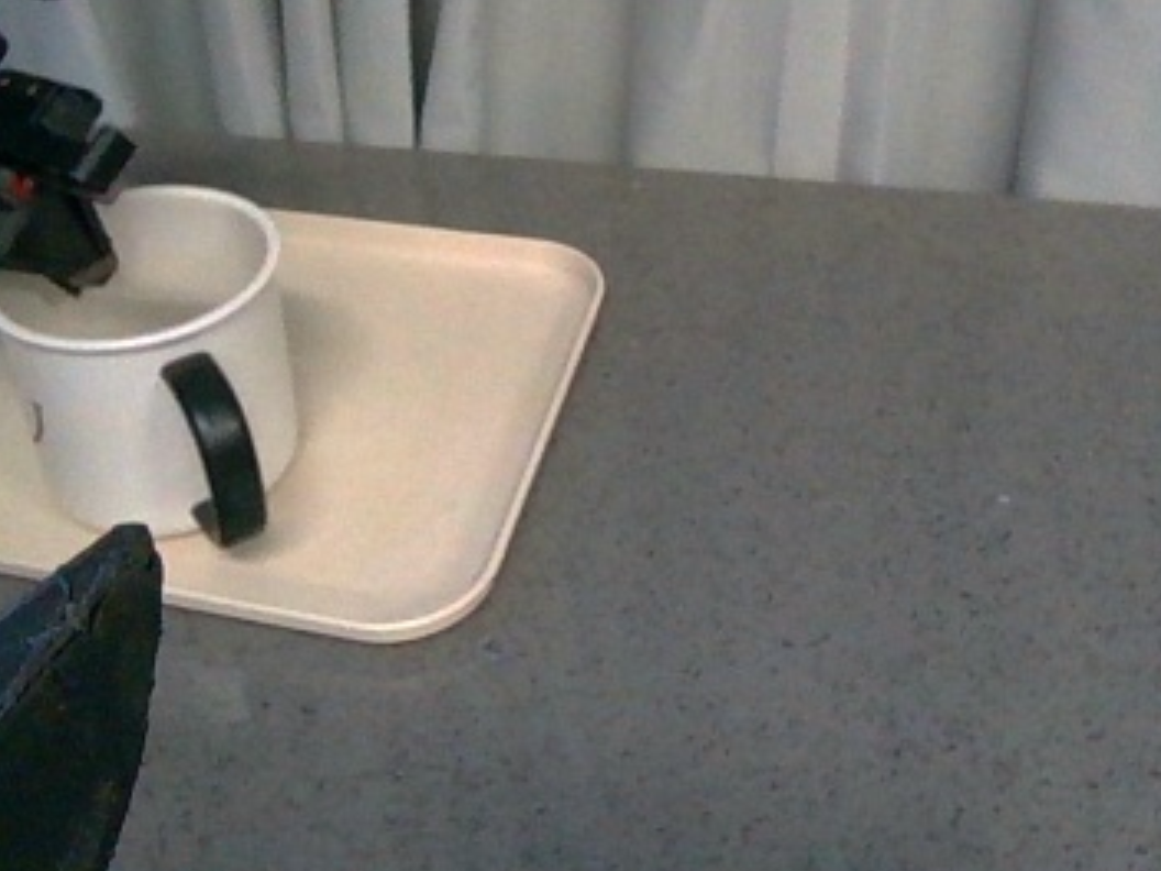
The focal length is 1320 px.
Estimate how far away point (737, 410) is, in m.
0.50
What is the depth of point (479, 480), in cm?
46.4
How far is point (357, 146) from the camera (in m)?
0.69
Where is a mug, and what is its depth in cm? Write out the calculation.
Position in the image: (153, 374)
Edge pixels: (16, 382), (288, 354)
Apparent size = √((288 - 16)² + (382 - 354)²) = 273 px
Real size ≈ 8.3 cm
Distance = focal length · real size / apparent size = 1320 · 8.3 / 273 = 40.1 cm
